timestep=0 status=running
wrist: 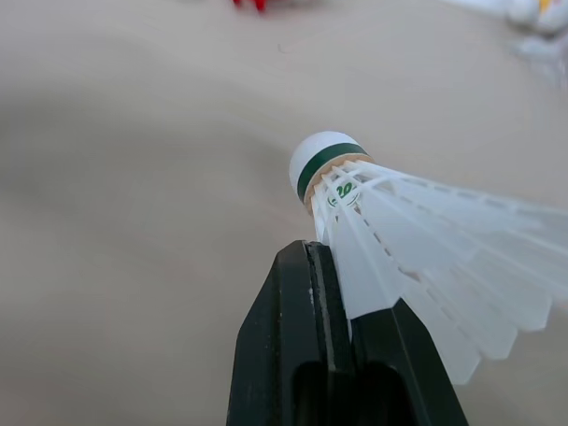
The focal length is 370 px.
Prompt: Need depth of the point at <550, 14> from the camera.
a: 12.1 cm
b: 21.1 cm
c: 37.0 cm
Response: c

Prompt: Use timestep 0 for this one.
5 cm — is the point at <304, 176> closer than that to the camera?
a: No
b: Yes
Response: a

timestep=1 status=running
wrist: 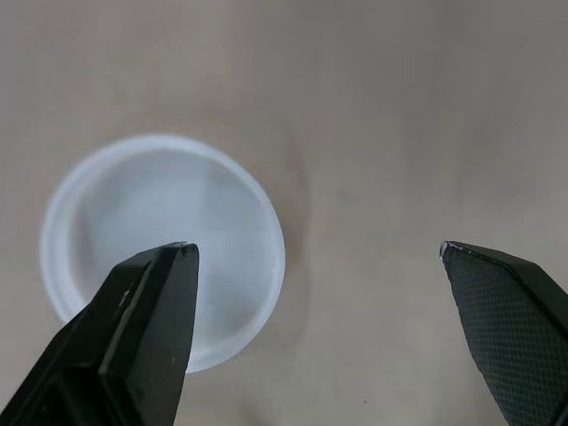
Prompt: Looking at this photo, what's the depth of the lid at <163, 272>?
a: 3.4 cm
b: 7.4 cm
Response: b

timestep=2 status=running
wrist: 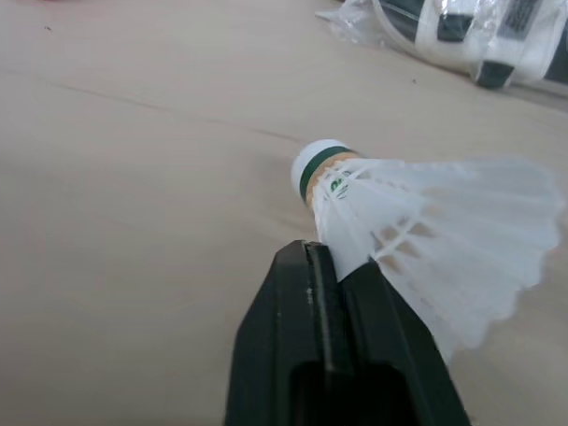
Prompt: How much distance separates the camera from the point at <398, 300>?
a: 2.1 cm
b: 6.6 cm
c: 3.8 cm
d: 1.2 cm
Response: b

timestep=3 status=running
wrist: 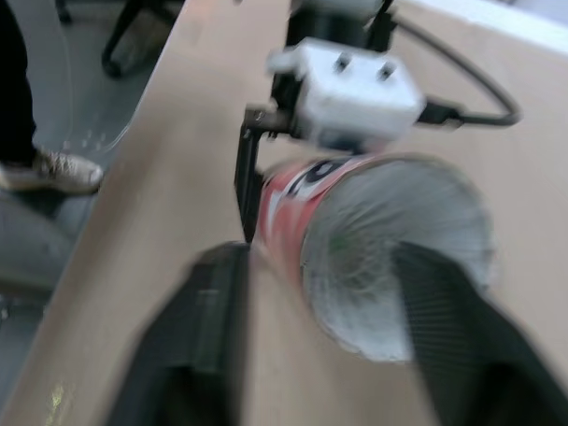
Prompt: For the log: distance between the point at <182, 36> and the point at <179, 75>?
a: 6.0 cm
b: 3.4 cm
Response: a

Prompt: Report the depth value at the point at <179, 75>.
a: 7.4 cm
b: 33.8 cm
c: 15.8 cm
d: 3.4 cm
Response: b

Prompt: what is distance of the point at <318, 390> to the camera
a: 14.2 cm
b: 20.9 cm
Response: b

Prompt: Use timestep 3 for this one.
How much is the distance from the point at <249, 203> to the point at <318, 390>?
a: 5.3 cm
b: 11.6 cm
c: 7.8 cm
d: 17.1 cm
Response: b

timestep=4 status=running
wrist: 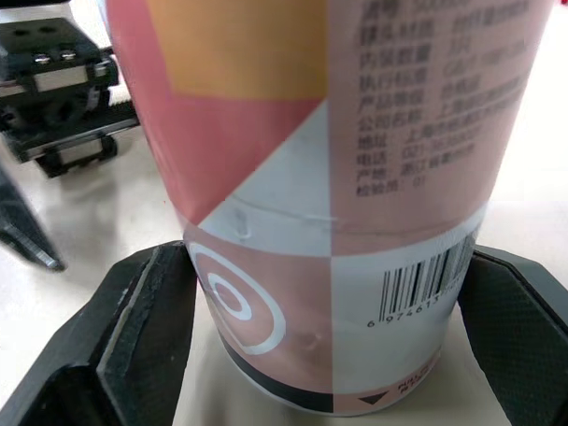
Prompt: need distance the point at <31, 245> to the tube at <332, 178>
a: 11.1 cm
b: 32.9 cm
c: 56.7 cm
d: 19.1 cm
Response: a

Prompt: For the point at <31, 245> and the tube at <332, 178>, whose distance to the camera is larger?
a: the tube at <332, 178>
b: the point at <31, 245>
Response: b

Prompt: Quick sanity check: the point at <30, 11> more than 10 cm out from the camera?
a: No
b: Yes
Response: b

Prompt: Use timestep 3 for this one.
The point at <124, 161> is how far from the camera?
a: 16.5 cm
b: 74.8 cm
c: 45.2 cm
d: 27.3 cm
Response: d

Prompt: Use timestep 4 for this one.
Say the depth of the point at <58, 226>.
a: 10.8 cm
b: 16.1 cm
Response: b

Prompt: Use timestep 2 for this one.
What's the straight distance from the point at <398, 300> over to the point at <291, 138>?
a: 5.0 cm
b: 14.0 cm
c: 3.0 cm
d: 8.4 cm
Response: b

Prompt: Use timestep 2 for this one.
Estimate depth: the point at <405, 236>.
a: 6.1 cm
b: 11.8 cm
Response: b

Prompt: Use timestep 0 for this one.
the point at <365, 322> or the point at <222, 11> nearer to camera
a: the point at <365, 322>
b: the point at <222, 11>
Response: a

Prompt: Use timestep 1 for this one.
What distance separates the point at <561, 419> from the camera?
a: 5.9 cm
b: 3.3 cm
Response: a

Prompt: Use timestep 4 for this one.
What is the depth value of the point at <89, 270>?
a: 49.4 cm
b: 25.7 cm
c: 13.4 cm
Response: c

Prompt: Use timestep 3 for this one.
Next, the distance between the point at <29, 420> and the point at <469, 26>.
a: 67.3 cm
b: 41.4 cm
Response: a

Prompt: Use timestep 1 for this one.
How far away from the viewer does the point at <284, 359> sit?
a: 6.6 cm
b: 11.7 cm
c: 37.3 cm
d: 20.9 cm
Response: b

